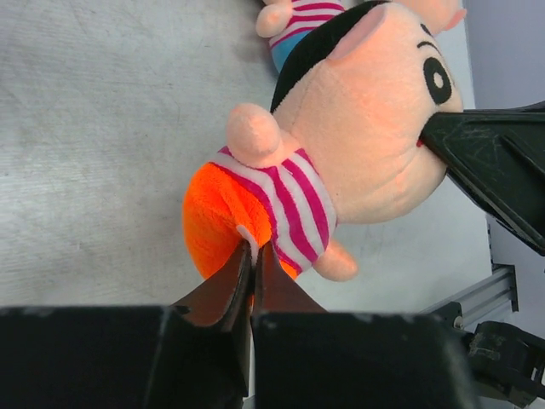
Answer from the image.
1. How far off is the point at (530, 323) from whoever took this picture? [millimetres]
About 648 mm.
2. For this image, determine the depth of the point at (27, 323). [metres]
About 0.033 m.
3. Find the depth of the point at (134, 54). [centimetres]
It's 29.0 cm away.
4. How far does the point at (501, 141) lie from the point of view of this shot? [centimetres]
Around 15.8 cm.
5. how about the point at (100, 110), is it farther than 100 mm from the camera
Yes
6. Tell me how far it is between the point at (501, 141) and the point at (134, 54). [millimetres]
The distance is about 283 mm.
